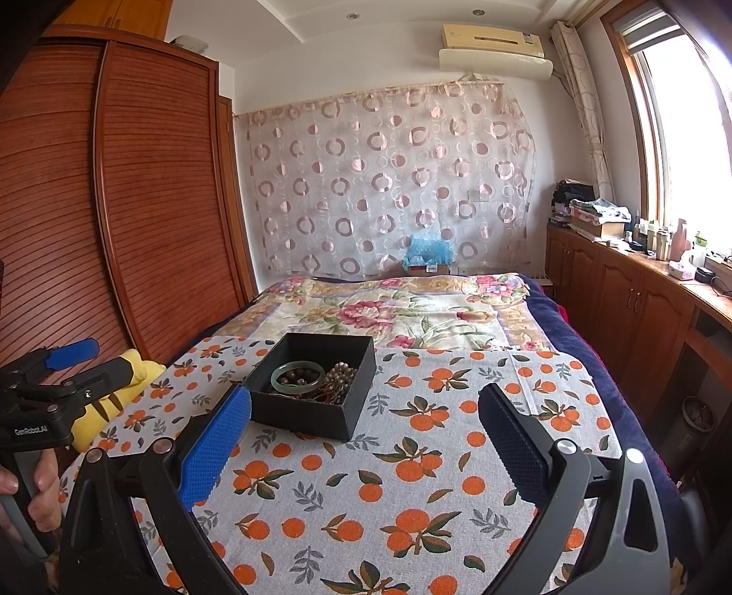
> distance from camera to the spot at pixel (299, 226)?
2.206 m
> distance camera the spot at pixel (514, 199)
1.789 m
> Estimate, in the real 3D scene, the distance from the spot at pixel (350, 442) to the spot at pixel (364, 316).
0.928 m
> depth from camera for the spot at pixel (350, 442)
0.277 m
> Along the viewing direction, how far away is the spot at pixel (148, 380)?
0.577 m
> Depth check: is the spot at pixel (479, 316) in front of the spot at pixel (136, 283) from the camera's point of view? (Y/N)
N
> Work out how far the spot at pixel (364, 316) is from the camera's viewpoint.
1.198 m
